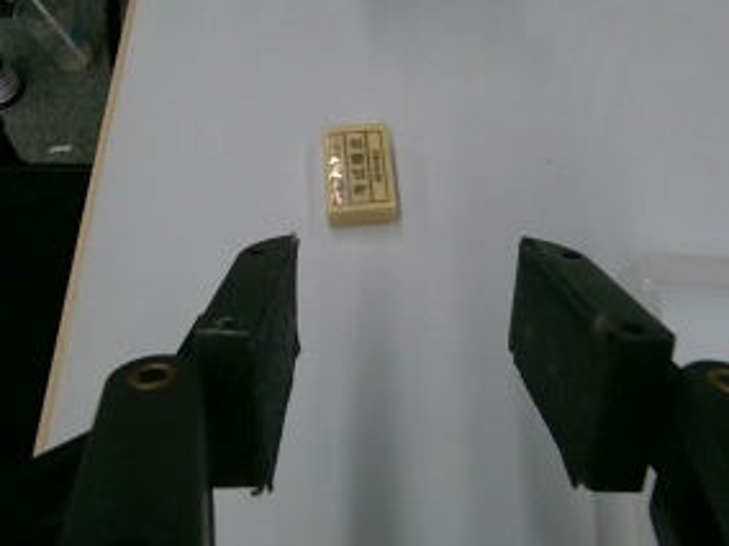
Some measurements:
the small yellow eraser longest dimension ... 3.4 centimetres
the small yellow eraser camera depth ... 18.3 centimetres
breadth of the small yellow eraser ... 2.2 centimetres
